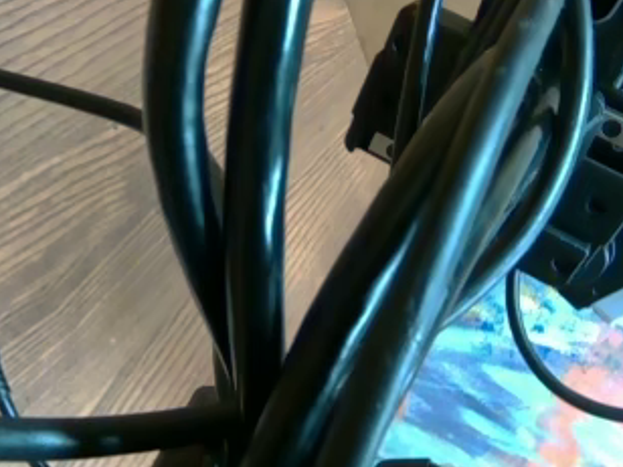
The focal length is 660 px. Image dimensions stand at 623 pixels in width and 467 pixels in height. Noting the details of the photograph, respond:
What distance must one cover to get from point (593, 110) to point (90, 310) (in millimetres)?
378

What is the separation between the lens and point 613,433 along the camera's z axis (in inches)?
45.06

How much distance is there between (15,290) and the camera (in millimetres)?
424

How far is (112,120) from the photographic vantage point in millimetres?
499

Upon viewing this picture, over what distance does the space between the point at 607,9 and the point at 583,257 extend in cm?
8.8

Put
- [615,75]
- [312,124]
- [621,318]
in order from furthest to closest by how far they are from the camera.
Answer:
[312,124], [621,318], [615,75]

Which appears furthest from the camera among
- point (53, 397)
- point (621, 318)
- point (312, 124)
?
point (312, 124)

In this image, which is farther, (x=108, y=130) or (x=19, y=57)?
(x=108, y=130)

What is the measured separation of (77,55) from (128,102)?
5.9 cm

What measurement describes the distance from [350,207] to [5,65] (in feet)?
1.650

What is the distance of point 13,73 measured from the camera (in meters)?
0.438

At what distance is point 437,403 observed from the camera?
1.264 meters

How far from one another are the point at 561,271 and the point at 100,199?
1.174 feet

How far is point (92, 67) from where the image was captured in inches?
19.72

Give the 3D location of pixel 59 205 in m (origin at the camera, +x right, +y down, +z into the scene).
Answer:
(-0.181, -0.020, 0.462)

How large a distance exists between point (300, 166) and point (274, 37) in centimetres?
69.3

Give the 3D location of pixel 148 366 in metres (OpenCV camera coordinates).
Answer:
(-0.130, 0.105, 0.521)

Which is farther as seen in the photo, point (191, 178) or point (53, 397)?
point (53, 397)

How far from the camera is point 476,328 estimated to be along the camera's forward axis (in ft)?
3.799

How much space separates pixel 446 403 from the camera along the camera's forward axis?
1257mm

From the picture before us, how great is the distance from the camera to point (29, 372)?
428mm

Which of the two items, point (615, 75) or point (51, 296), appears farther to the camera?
point (51, 296)

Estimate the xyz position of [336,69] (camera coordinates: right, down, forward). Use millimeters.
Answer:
(33, -219, 870)
